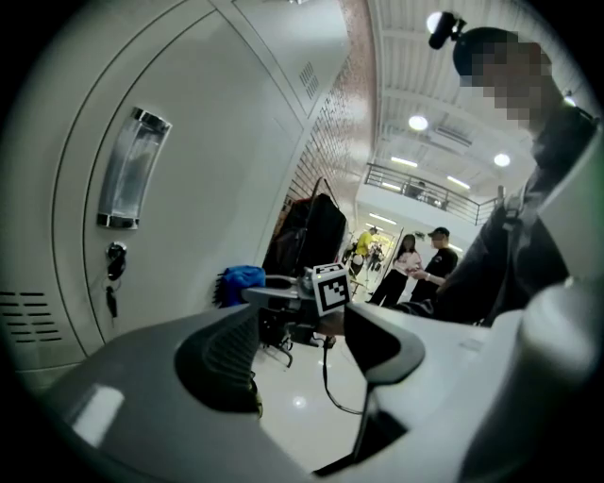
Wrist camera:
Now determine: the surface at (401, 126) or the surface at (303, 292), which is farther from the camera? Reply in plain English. Given the surface at (401, 126) and the surface at (303, 292), the farther one from the lens is the surface at (401, 126).
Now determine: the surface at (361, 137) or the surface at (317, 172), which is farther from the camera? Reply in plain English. Given the surface at (361, 137) and the surface at (317, 172), the farther one from the lens is the surface at (361, 137).
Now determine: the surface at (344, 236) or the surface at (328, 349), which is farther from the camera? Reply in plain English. Given the surface at (344, 236) and the surface at (328, 349), the farther one from the lens is the surface at (328, 349).
